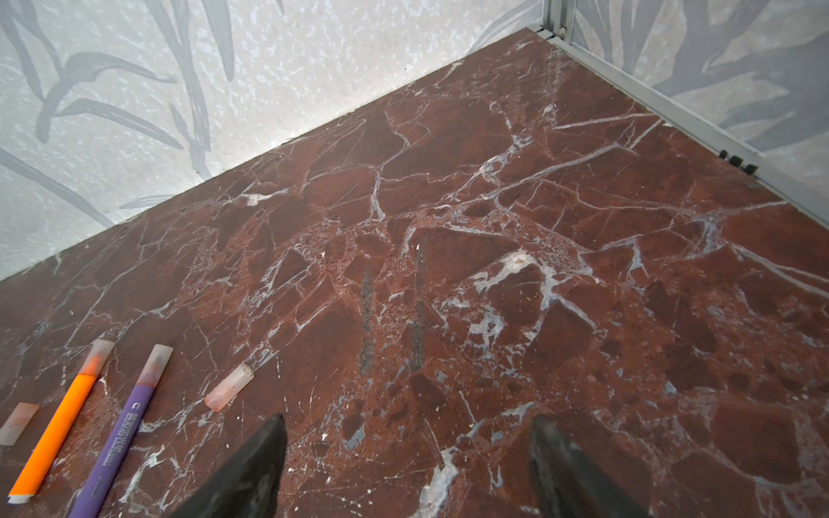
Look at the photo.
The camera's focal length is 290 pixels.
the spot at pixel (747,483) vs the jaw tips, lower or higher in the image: Lower.
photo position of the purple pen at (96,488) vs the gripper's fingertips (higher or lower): Lower.
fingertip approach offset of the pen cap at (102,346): 19 centimetres.
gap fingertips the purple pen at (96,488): 30 centimetres.
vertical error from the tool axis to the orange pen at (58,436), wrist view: Down 17 centimetres.
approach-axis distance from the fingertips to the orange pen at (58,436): 12 centimetres.
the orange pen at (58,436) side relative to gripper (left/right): Left.
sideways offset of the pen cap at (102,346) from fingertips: Left 33 centimetres.
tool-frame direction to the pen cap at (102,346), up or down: Down.
